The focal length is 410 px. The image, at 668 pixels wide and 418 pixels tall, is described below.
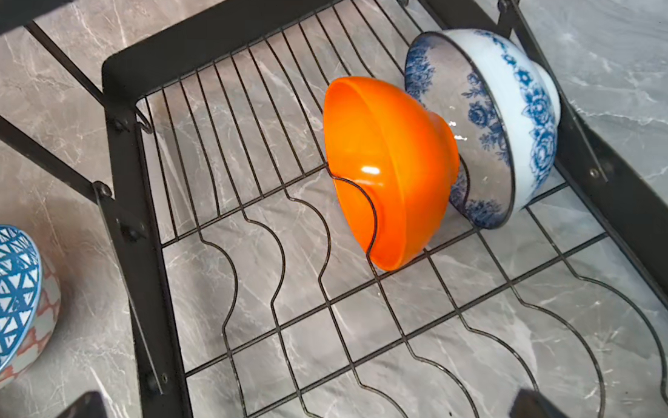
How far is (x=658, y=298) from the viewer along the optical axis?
24.2 cm

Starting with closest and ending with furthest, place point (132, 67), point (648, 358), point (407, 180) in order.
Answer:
1. point (407, 180)
2. point (648, 358)
3. point (132, 67)

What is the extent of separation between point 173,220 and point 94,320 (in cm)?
9.1

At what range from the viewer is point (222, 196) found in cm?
33.7

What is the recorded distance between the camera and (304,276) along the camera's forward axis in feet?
0.98

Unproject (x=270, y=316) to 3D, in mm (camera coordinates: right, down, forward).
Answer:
(-46, 71, 292)

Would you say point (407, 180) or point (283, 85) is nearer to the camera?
point (407, 180)

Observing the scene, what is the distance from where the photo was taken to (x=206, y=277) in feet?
1.02

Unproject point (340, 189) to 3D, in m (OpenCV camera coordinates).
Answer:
(0.003, -0.014, 0.301)

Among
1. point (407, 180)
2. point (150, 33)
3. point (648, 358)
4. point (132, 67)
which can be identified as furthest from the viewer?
point (150, 33)

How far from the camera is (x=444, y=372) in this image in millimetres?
265

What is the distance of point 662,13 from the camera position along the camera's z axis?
0.34 m

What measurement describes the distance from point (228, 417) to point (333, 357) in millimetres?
78

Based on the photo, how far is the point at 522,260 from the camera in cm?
28.4

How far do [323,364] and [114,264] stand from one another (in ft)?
0.62

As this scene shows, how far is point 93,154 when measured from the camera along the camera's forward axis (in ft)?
1.24

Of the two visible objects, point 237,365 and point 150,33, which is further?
point 150,33

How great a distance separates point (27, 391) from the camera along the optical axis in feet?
0.99

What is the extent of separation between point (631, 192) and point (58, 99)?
1.664ft

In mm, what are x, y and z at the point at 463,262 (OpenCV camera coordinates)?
(87, 33, 288)

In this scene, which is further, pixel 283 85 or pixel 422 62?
pixel 283 85

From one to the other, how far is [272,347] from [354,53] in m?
0.25

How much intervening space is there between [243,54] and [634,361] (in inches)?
14.80
